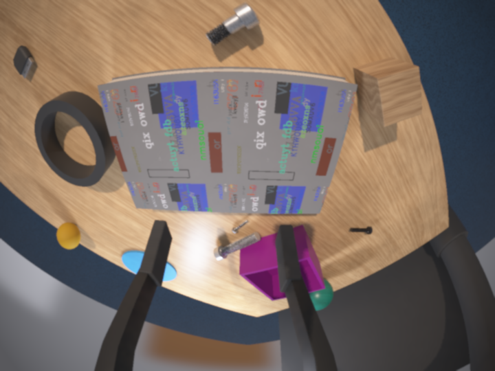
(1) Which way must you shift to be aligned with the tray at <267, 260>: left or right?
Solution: Right.
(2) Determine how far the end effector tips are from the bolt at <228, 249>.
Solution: It's 14.4 cm.
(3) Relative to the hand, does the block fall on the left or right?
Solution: Right, that's it.
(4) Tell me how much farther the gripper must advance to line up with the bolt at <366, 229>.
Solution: Looks like 7.1 cm.
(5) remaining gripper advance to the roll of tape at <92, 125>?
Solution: It's 6.1 cm.
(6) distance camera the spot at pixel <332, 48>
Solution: I'd say 12.9 cm.
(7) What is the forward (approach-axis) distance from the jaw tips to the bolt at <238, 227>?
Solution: Approx. 7.5 cm.
